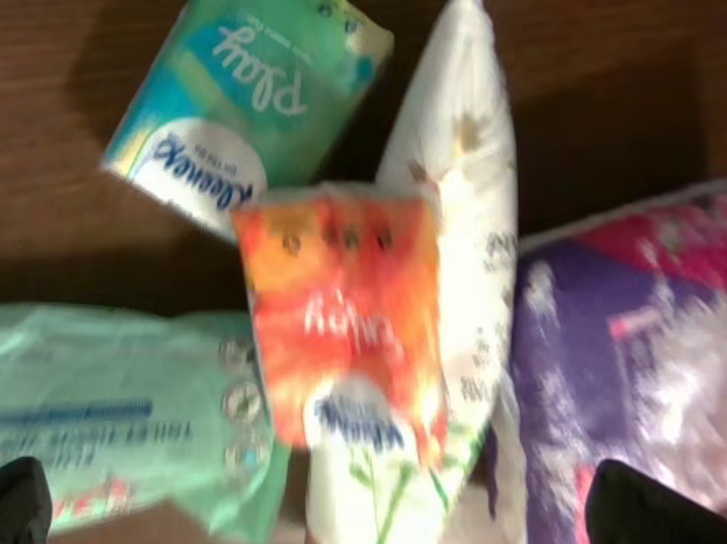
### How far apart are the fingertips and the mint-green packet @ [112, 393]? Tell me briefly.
Something like 8.5 centimetres.

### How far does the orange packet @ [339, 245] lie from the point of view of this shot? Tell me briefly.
Looks like 13.3 centimetres.

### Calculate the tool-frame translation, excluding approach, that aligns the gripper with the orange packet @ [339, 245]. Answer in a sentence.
Move the gripper 0.7 centimetres right and 2.7 centimetres up.

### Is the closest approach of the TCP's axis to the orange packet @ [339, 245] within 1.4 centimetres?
nope

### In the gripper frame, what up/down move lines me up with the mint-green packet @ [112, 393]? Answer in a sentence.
It's 2.1 centimetres down.

